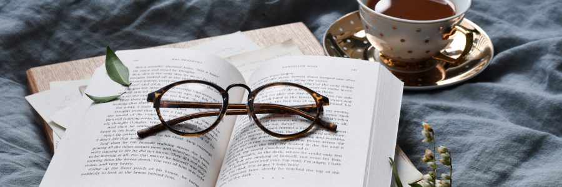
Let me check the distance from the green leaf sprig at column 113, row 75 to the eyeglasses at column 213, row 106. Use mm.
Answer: 92mm
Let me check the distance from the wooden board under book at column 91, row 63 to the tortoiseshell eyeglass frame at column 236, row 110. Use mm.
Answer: 182mm
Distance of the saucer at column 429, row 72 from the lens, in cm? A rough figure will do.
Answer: 79cm
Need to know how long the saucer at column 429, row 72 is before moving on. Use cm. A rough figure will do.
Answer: 15cm
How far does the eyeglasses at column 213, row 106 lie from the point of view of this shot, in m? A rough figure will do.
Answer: 0.66m
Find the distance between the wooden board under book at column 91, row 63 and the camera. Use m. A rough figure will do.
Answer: 0.79m
